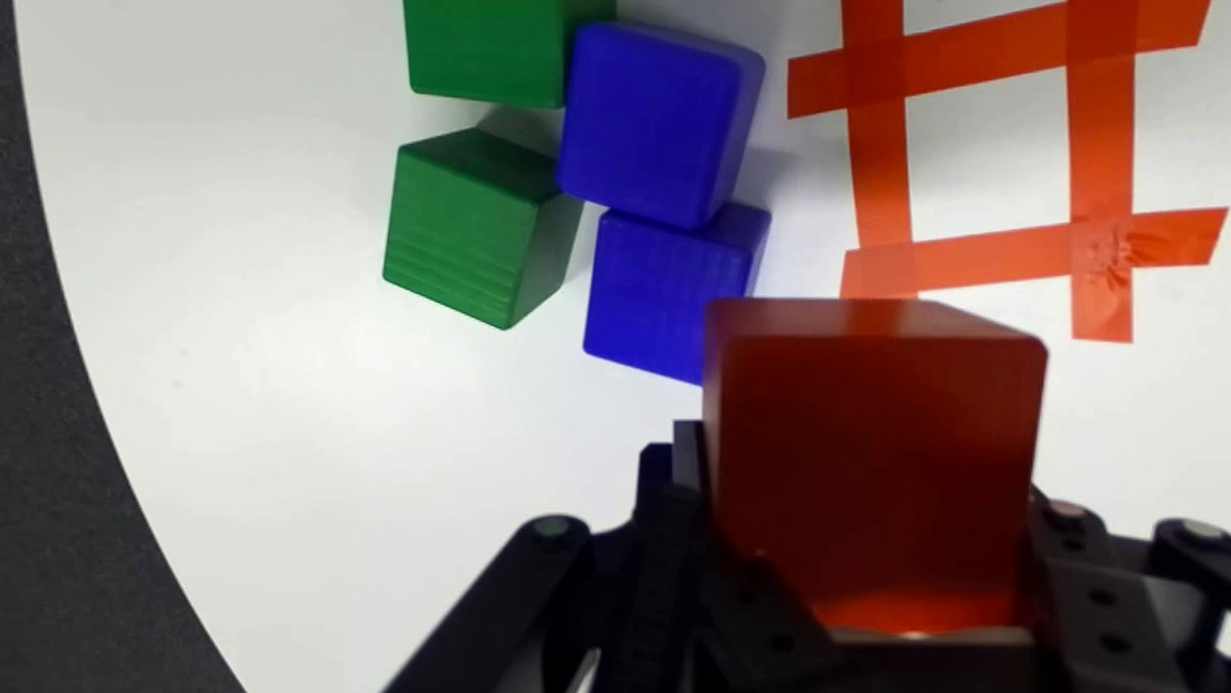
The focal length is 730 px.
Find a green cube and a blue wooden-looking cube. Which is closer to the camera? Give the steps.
Green cube: at (482, 212), depth ≈ 23.4 cm
Blue wooden-looking cube: at (663, 94), depth ≈ 20.5 cm
Depths: 20.5 < 23.4
Answer: blue wooden-looking cube
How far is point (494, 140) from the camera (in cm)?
26.6
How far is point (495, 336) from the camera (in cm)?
31.5
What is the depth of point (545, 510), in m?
0.353
